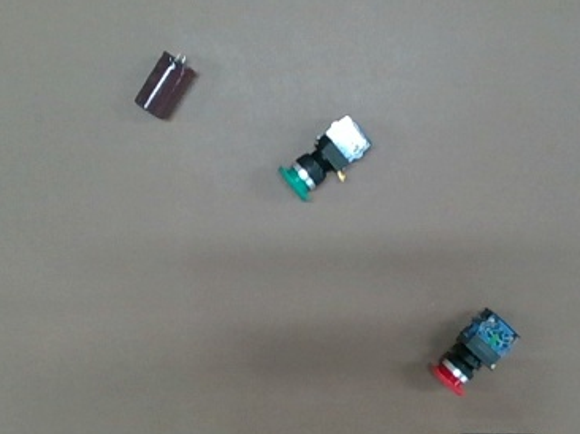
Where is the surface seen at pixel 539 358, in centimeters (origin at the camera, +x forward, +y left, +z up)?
(56.3, -23.5, -13.3)

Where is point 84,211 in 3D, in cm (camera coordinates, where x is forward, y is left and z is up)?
(56.9, 18.9, 0.5)

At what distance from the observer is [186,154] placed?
55.9 cm

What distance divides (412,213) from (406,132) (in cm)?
7.2

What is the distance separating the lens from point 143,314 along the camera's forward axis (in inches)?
22.72

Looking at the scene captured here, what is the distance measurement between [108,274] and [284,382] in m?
0.19

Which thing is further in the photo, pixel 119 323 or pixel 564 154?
pixel 119 323

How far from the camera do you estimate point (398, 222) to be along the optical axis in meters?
0.56

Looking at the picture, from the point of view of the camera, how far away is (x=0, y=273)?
0.58 m

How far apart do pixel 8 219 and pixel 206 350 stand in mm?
221

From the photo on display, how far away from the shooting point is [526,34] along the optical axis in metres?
0.53

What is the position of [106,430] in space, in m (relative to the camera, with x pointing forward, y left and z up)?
(0.591, 0.179, -0.208)

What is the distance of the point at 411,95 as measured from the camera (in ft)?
1.78

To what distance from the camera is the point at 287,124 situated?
1.810 ft

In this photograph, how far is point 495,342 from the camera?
536mm

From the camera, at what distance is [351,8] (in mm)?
539

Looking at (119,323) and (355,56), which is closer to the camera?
(355,56)

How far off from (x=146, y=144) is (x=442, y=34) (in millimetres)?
279

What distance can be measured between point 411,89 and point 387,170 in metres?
0.07

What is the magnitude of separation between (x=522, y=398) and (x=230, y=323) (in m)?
0.29
